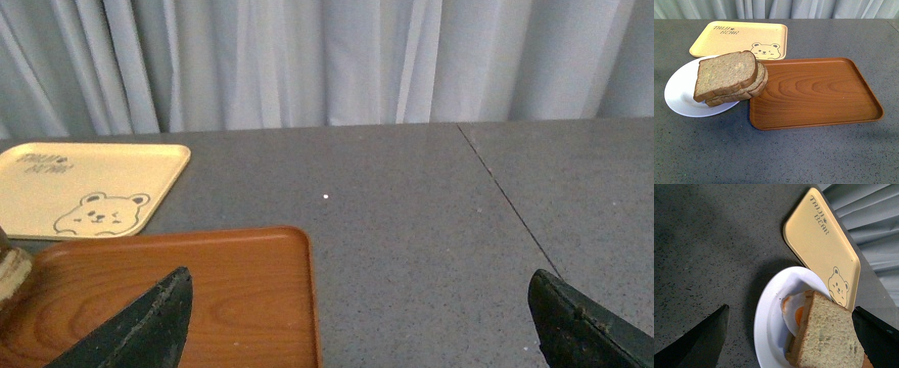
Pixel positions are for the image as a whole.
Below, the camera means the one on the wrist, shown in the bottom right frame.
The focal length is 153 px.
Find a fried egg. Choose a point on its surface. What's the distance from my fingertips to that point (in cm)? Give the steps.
Where the fingertips would meet: at (789, 310), depth ≈ 10.2 cm
Fried egg: at (792, 312), depth ≈ 25.6 cm
Forward = object depth - fingertip depth = 25.6 - 10.2 = 15.4 cm
Right of the fingertips ≈ 1.8 cm
Down from the fingertips ≈ 3.6 cm
Total distance = √(forward² + right² + down²) = √(15.4² + 1.8² + 3.6²) = 15.9 cm
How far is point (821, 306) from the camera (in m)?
0.245
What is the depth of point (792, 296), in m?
0.270
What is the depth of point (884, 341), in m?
0.074
